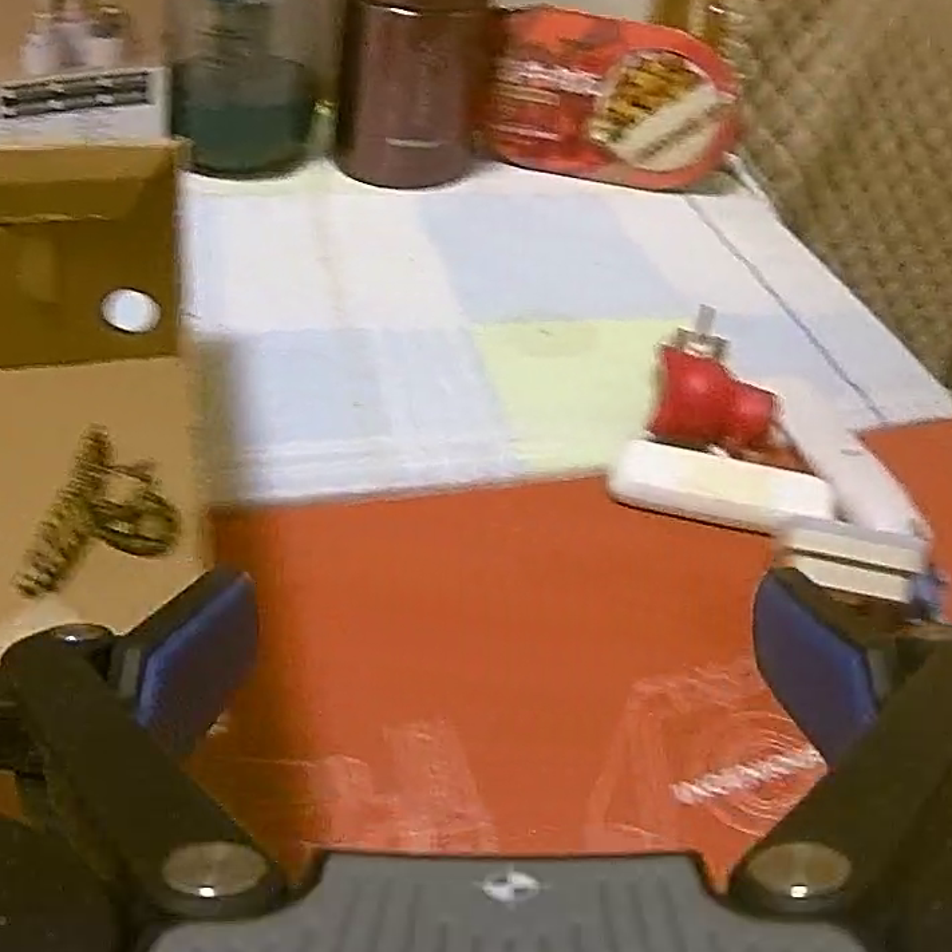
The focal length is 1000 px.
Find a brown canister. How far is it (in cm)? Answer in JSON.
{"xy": [419, 67], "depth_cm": 70.1}
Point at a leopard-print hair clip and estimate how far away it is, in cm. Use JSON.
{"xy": [95, 516], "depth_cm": 41.9}
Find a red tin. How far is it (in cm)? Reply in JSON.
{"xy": [617, 101], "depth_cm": 77.5}
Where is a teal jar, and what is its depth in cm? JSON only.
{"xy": [245, 60], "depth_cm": 67.6}
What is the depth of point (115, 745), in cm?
7.5
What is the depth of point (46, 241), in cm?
46.5
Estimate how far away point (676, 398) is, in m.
0.516
